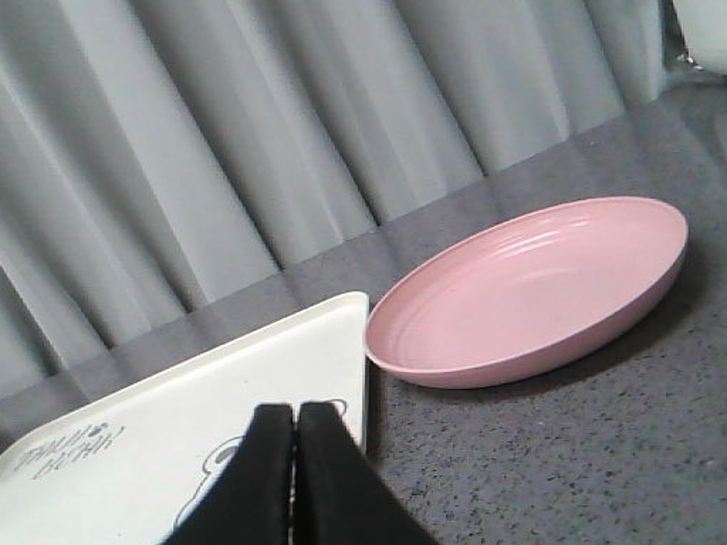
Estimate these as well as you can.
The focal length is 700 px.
- The pink plate within 0.5 meters of the fingers' ends? Reply YES or NO.
- YES
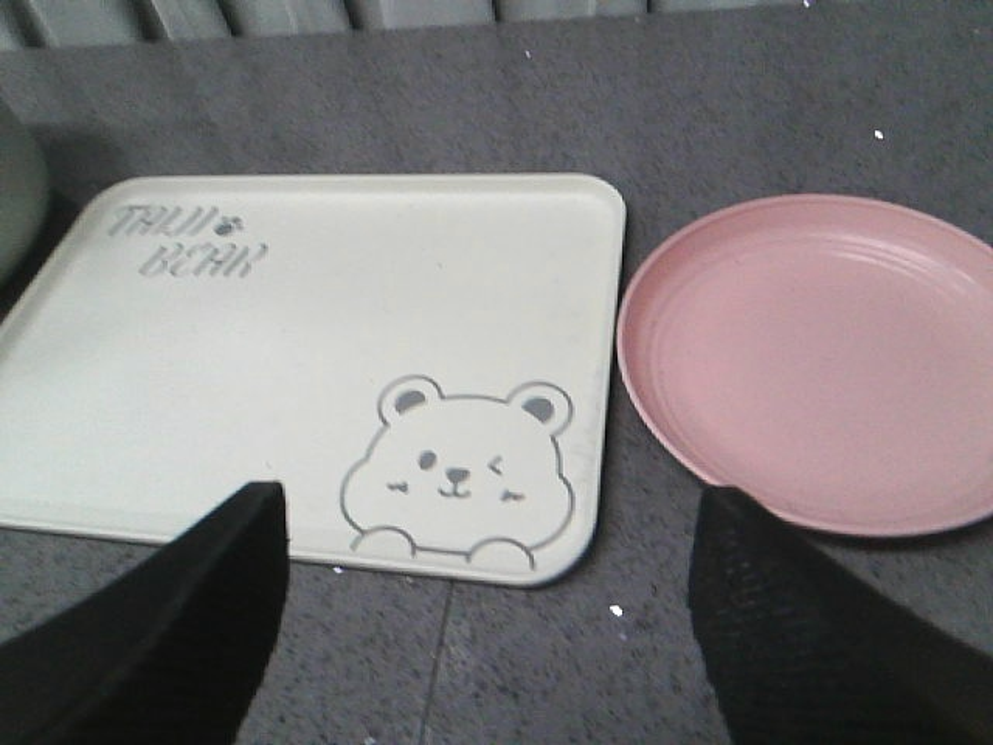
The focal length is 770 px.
- The bear within 0.61 meters of the fingers' ends? Reply YES or NO.
- YES
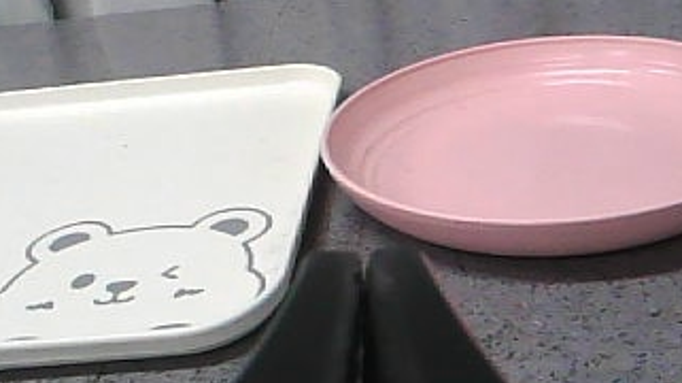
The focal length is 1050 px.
- The pink plate within 0.7 meters of the fingers' ends? Reply YES or NO.
- YES
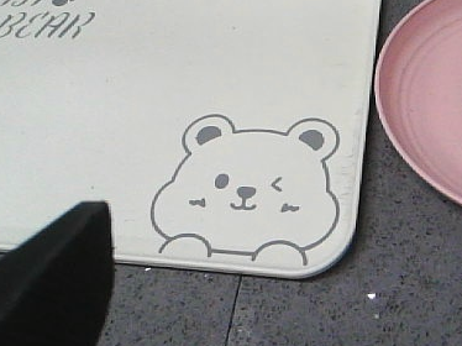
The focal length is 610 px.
- The bear within 0.52 meters of the fingers' ends? Reply YES or NO.
- YES
